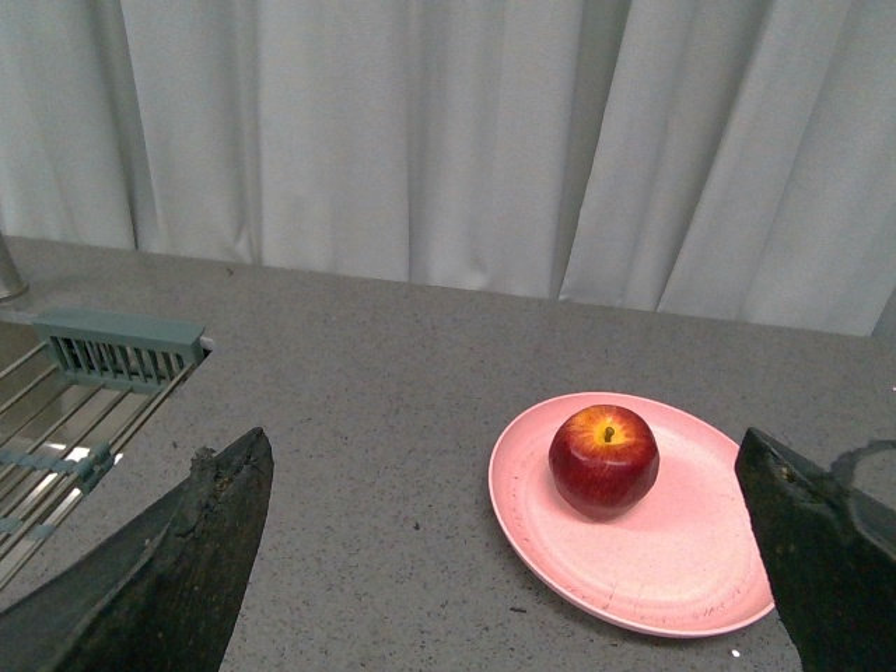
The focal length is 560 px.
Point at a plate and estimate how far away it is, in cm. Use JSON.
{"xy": [669, 570], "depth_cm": 39.7}
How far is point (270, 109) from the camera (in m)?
0.664
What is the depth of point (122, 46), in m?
0.670
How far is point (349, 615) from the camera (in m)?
0.363
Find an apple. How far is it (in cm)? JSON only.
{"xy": [602, 455], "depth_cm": 39.8}
